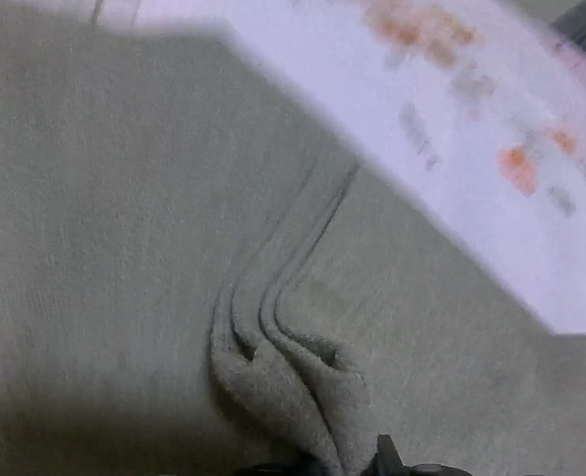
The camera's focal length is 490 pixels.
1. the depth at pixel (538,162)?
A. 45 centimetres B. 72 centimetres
A.
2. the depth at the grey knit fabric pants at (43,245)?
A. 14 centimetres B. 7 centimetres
A.
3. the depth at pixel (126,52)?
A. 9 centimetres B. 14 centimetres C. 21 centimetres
C.
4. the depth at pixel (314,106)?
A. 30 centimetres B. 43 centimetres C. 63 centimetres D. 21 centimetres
A.
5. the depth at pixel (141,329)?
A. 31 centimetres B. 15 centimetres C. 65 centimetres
B.
